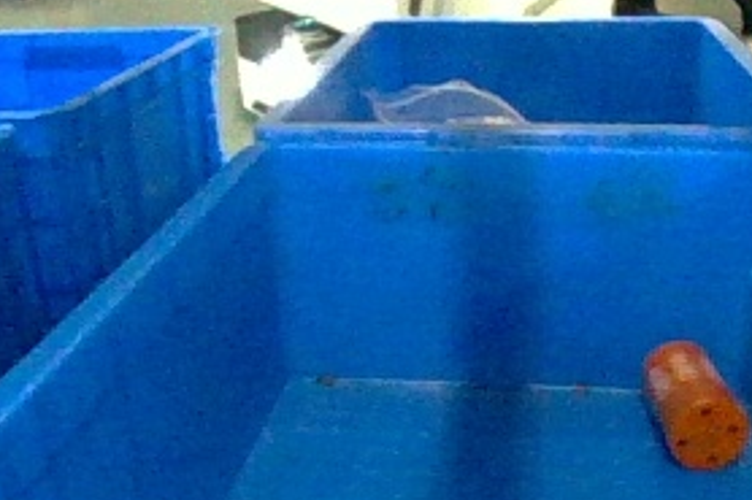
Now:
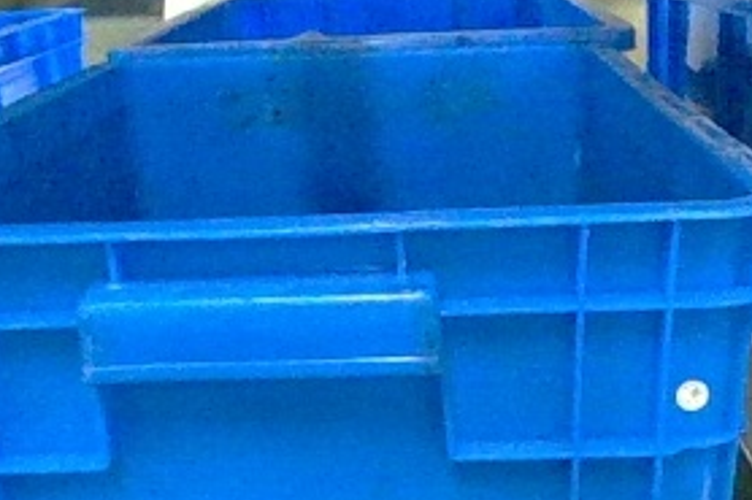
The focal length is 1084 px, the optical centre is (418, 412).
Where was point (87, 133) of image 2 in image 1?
[236, 234]
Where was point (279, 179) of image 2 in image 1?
[429, 276]
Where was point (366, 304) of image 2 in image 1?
out of view
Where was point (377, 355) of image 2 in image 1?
out of view
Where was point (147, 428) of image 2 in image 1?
out of view
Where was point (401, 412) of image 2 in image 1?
out of view
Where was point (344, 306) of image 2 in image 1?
out of view
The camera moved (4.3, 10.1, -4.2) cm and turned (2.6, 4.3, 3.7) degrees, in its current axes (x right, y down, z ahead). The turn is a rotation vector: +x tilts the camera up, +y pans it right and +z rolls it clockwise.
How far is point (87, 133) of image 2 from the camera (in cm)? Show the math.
In image 1: (236, 234)
Lens distortion: small
Without the rotation = (236, 234) rotated by (-2.6, -4.3, -3.7) degrees = (143, 297)
Parallax in y = 297 - 133 = 164 px
Pixels from centre = 297 - 412 = -115 px
Depth = (focal length × move down - pixels from centre × move ahead) / parallax = (1084 × 10.1 - (-115) × (-4.2)) / 164 = (10948.4 - 483) / 164 = 10465.4 / 164 = 63.8 cm
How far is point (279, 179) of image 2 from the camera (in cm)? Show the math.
In image 1: (429, 276)
Lens distortion: small
Without the rotation = (429, 276) rotated by (-2.6, -4.3, -3.7) degrees = (341, 328)
Parallax in y = 328 - 179 = 149 px
Pixels from centre = 328 - 412 = -84 px
Depth = (focal length × move down - pixels from centre × move ahead) / parallax = (1084 × 10.1 - (-84) × (-4.2)) / 149 = (10948.4 - 352.8) / 149 = 10595.6 / 149 = 71.1 cm
